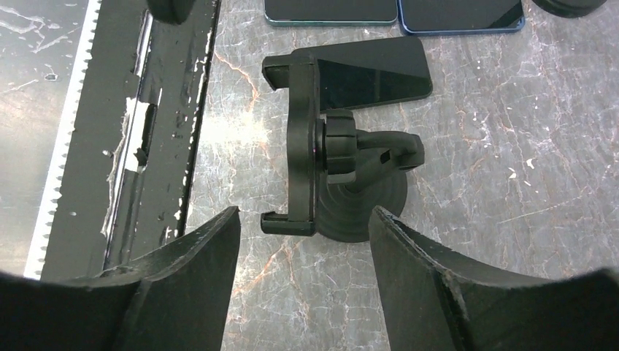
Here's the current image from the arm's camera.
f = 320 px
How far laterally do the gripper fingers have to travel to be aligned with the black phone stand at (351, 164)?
Something like 0.8 inches to the right.
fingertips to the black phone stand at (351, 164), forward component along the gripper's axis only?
That'd be 0.2 inches.
